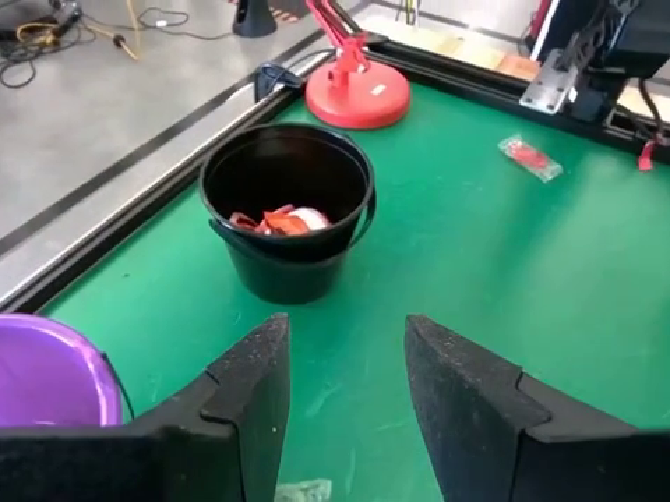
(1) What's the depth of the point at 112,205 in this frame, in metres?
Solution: Estimated at 1.677 metres.
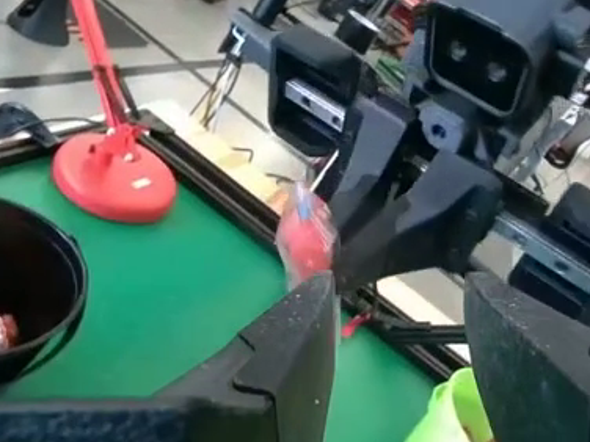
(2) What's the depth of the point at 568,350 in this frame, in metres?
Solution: Estimated at 0.067 metres.
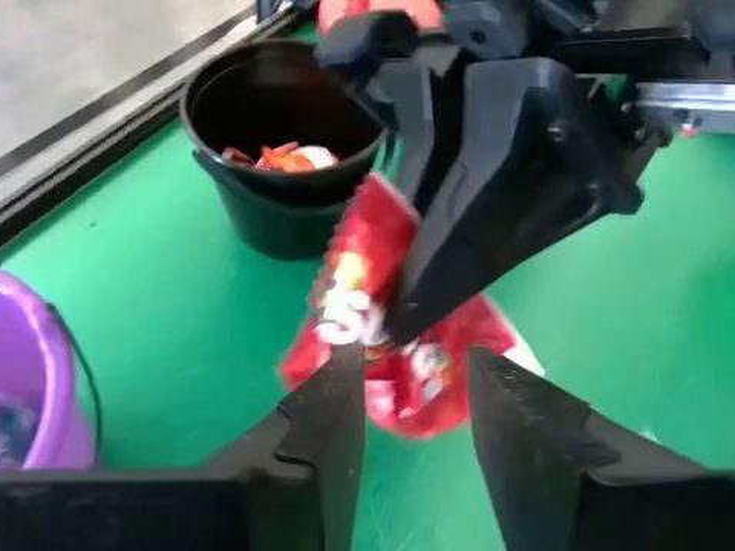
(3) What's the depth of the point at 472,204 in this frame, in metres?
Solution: Estimated at 0.128 metres.
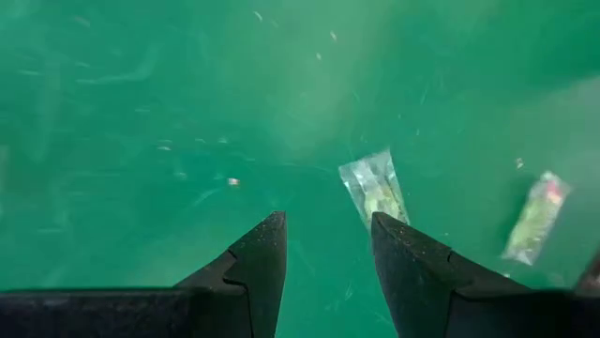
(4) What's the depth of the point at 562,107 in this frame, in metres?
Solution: Estimated at 0.248 metres.
